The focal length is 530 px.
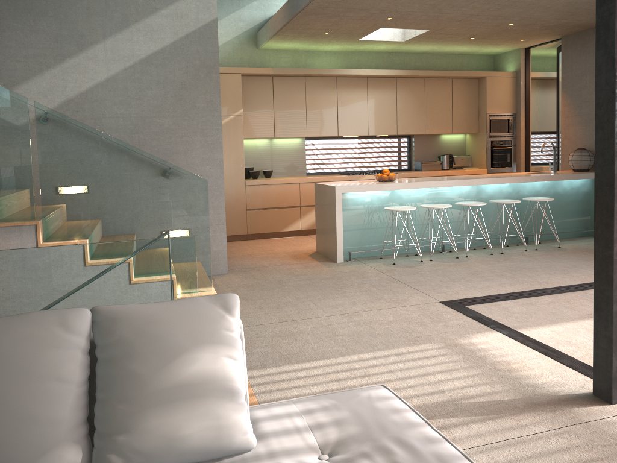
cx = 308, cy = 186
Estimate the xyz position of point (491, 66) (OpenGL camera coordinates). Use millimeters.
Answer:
(3357, 2216, -9775)

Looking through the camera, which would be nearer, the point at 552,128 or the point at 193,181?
the point at 193,181

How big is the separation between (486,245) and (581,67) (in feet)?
10.3

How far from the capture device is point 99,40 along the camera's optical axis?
5346 mm

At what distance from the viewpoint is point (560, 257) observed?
244 inches

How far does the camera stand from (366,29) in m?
7.28

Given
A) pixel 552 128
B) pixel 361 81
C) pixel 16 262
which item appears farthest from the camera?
pixel 552 128

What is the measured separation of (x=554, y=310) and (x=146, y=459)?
370 cm

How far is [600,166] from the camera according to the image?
2697 mm

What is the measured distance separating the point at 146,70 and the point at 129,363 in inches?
173

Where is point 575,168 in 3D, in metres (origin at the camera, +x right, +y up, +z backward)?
(3.84, 0.26, -7.66)

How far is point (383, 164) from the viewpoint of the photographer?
371 inches

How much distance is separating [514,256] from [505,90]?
154 inches

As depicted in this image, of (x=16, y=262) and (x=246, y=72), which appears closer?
(x=16, y=262)

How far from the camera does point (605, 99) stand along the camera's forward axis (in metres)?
2.65

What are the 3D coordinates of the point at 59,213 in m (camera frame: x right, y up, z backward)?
(-1.92, -0.20, -4.11)

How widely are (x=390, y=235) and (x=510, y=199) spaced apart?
1808 millimetres

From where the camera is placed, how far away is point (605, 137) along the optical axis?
2.66m

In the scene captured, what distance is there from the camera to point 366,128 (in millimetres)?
8701

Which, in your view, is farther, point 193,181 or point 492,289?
point 492,289

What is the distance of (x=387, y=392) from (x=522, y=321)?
94.2 inches

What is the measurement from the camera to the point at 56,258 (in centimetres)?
217

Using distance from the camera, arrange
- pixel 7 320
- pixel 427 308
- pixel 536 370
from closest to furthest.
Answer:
pixel 7 320 → pixel 536 370 → pixel 427 308
